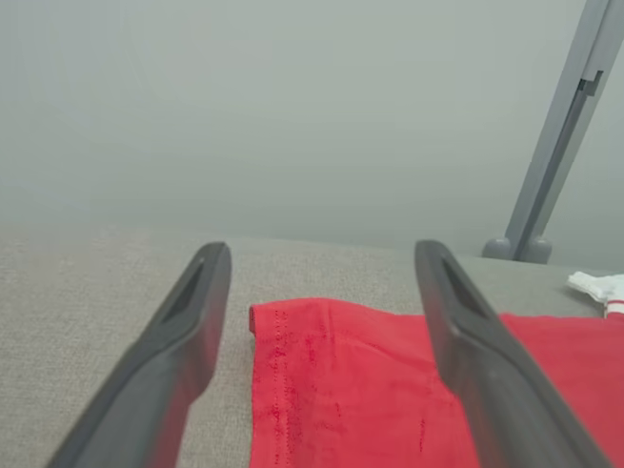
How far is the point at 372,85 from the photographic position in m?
0.605

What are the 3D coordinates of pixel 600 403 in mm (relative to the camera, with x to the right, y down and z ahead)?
(165, 97, 259)

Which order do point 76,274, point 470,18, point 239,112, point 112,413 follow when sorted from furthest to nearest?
point 239,112 → point 470,18 → point 76,274 → point 112,413

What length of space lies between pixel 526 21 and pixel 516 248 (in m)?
0.345

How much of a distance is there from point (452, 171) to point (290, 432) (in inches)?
20.48

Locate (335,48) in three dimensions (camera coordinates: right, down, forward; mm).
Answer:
(31, -236, 584)

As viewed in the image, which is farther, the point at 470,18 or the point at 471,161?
the point at 471,161

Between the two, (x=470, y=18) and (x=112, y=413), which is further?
(x=470, y=18)

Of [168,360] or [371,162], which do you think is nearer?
[168,360]

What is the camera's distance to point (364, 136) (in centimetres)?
64.1

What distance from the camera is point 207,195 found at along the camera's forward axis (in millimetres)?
694

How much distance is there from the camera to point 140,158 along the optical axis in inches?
26.25

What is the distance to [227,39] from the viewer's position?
583 millimetres

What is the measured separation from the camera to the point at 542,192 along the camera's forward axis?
0.692 metres

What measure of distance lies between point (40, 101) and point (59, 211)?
166mm

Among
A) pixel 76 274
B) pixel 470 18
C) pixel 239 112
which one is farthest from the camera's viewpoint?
pixel 239 112

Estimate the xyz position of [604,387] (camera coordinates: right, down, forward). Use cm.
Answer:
(17.4, 9.2, 26.9)

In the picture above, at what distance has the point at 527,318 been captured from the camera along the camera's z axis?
314mm

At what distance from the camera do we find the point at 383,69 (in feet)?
1.951

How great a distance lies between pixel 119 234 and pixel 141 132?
283 millimetres

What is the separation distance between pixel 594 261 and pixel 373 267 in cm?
54.6

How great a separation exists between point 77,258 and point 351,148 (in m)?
0.395

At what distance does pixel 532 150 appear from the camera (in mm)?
647
